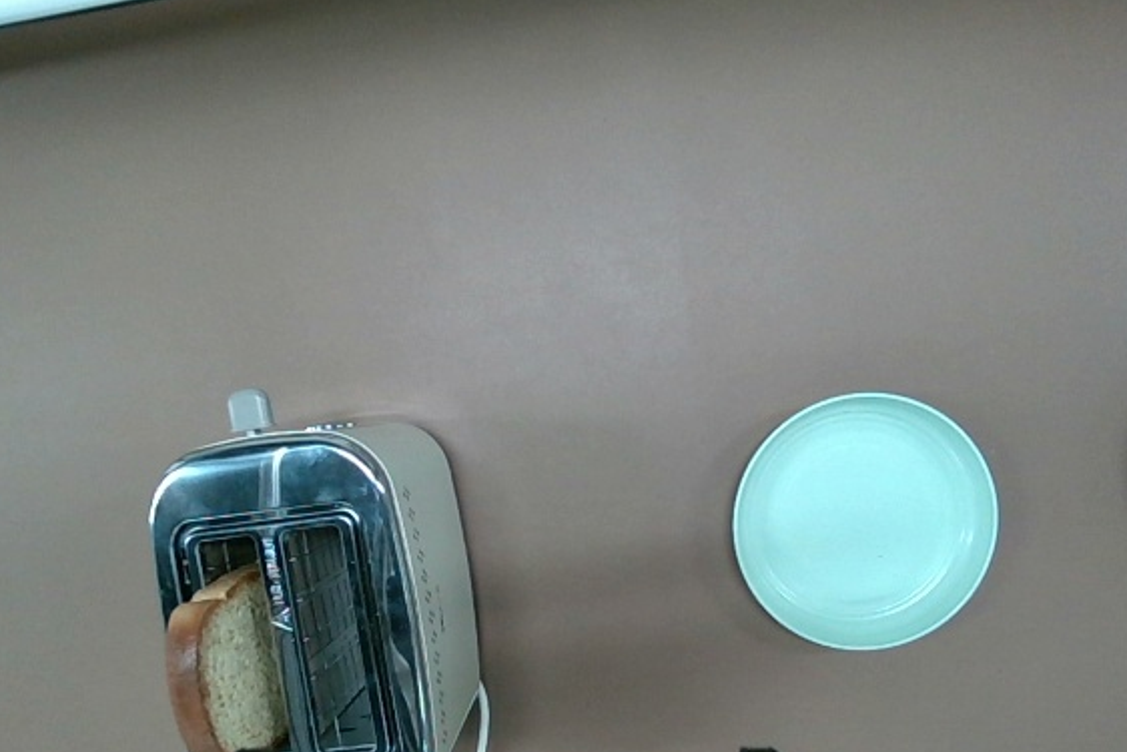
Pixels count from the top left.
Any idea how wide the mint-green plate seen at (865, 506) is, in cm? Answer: I'd say 19.9 cm.
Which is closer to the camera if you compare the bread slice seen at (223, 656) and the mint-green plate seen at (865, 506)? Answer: Pretty sure it's the bread slice.
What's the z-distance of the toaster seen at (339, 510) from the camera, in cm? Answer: 44.8 cm from the camera.
